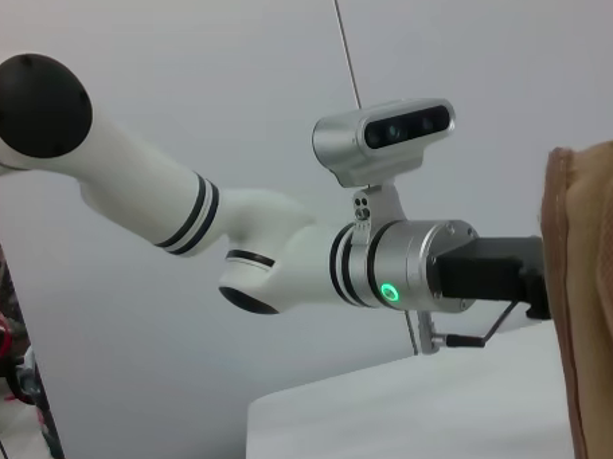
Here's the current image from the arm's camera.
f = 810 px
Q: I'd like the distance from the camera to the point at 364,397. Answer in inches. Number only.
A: 30.4
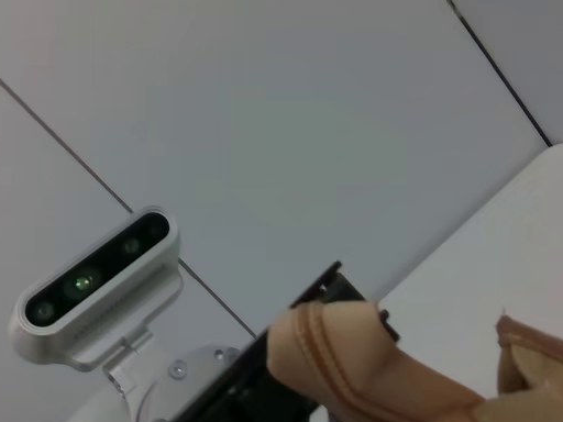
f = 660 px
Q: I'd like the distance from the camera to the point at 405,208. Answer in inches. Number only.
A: 30.6
